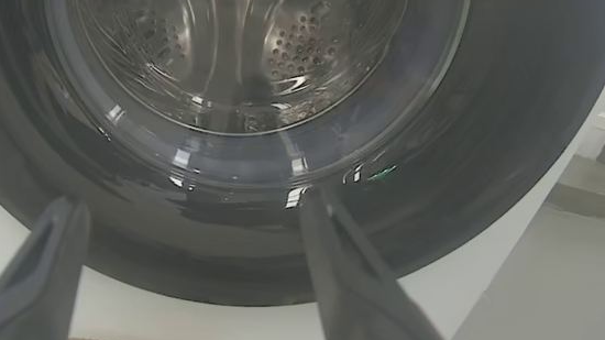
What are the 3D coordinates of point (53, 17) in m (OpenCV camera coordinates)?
(-0.173, -0.106, 0.350)

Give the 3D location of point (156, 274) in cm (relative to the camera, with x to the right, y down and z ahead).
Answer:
(-11.5, 8.4, 42.9)

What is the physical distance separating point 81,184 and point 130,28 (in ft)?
0.41

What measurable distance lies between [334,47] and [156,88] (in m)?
0.14

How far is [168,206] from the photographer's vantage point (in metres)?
0.42

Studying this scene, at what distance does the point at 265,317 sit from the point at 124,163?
0.21 meters

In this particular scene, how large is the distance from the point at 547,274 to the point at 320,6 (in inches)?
34.94

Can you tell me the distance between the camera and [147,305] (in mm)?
500

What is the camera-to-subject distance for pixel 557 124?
0.39m

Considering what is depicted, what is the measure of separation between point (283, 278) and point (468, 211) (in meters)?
0.15

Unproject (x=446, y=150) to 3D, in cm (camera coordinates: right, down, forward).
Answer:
(10.1, -1.4, 41.1)

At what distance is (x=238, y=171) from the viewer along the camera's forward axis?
0.45m

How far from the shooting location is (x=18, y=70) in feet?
1.12

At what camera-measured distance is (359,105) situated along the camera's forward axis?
437mm

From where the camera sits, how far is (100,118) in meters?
0.40

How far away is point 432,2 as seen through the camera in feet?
1.25

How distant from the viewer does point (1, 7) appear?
318 mm

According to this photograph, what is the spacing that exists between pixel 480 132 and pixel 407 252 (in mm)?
107
